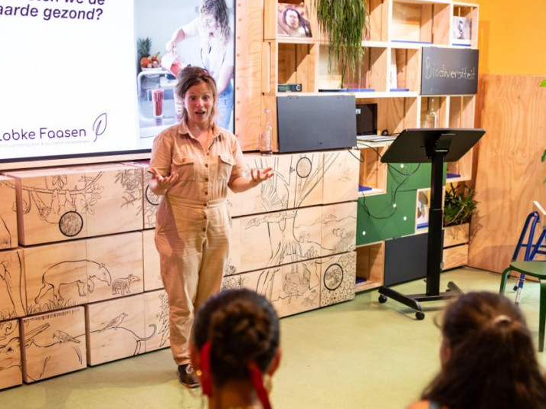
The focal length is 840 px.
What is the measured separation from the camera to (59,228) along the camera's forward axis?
419cm

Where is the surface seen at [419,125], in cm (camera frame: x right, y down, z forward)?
(107, -58, 613)

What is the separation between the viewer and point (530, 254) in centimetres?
567

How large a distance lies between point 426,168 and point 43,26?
2.81m

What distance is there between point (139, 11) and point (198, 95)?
80 cm

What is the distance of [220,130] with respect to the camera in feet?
13.9

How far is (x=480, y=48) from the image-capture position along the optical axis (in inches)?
259

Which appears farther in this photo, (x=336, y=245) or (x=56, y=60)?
(x=336, y=245)

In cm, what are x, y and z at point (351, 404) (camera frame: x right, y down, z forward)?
(37, 94, 390)

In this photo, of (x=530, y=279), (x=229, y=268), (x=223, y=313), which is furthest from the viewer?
(x=530, y=279)

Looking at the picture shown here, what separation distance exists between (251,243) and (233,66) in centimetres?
103

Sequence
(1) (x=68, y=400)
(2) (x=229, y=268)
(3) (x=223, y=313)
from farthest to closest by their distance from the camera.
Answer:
1. (2) (x=229, y=268)
2. (1) (x=68, y=400)
3. (3) (x=223, y=313)

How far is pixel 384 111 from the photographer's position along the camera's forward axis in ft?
20.0

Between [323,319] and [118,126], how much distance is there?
1.68 m

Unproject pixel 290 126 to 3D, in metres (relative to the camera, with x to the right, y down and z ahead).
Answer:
(0.11, -0.46, 5.05)

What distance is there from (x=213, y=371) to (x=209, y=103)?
2567mm

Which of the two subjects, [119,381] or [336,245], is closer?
[119,381]

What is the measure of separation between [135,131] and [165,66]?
392mm

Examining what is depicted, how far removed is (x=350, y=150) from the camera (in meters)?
5.37

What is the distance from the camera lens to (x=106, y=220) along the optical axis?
4346 mm

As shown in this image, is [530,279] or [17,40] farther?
[530,279]

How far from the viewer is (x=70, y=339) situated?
431 cm

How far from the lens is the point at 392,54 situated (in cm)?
604
